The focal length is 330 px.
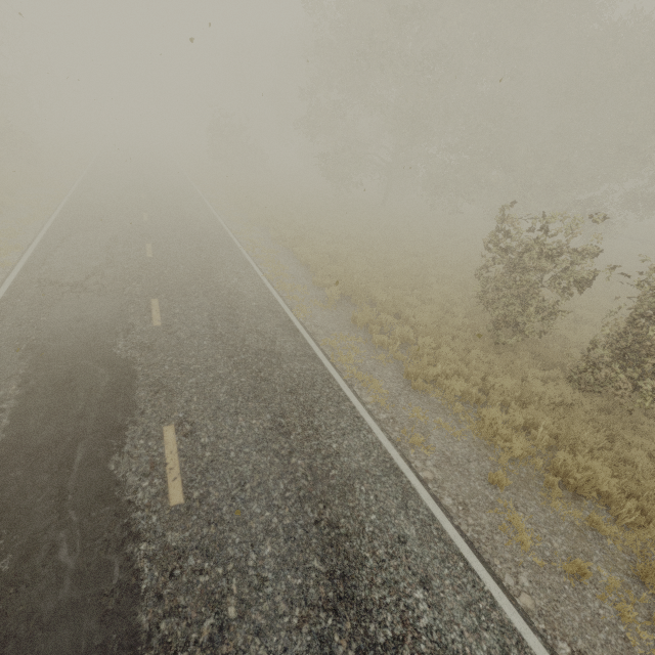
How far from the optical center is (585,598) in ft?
15.0

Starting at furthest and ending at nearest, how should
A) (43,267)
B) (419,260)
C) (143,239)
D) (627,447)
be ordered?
(419,260), (143,239), (43,267), (627,447)

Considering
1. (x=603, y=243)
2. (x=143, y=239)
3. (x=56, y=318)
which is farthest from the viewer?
(x=603, y=243)

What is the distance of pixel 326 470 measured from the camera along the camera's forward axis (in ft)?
17.9

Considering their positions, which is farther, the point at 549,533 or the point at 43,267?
the point at 43,267

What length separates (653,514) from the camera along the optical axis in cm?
573

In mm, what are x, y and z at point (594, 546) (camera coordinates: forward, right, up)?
(5234, 4261, -3492)

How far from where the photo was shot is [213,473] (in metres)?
5.07

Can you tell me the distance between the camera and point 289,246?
52.5 ft

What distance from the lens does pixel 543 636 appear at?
13.4 feet

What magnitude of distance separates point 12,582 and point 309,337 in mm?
6715

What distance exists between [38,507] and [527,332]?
10928 mm

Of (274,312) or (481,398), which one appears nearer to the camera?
(481,398)

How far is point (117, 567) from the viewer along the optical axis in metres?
3.88

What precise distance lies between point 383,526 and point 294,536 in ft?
4.33

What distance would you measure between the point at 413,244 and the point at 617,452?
14.3 metres

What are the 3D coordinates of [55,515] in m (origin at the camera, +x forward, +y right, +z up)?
(4.28, -3.55, -2.45)

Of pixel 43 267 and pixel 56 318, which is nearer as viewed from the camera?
pixel 56 318

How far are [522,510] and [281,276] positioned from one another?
10.2m

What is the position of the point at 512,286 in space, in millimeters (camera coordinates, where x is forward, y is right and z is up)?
(8992, 5072, 1138)

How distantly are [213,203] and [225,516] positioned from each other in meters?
21.4

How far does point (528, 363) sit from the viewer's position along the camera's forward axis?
900 centimetres
